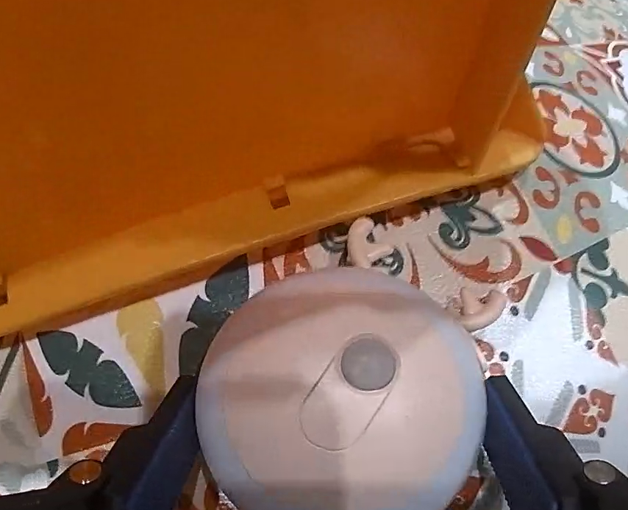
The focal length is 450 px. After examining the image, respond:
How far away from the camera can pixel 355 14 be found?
80 millimetres

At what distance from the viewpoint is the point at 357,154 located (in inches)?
5.30

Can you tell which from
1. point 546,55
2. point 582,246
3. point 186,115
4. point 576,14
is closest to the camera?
point 186,115

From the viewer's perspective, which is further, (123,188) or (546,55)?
(546,55)

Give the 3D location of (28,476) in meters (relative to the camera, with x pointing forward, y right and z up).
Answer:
(0.111, -0.093, -0.069)

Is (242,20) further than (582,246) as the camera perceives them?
No

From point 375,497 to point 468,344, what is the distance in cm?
4.3

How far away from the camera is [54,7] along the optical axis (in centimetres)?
5.3

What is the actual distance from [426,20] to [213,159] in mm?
62

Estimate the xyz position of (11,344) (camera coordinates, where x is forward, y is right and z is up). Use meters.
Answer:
(0.130, -0.106, -0.030)

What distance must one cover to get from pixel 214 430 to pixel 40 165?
72 mm

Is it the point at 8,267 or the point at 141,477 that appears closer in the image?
the point at 141,477

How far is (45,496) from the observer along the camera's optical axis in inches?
2.61

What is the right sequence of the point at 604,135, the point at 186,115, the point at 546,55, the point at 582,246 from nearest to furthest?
the point at 186,115 → the point at 582,246 → the point at 604,135 → the point at 546,55

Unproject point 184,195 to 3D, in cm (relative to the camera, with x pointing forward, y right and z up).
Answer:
(12.3, -3.6, 1.7)

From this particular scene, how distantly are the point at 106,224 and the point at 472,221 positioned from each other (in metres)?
0.12

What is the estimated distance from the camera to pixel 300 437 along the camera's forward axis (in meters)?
0.09

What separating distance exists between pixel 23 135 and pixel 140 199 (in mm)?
44

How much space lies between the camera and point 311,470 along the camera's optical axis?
0.289 ft

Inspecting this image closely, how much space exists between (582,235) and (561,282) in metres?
0.02

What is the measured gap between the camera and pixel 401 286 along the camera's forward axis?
0.365 ft

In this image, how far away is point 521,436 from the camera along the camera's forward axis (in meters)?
0.09

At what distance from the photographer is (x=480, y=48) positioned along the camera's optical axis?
100 millimetres
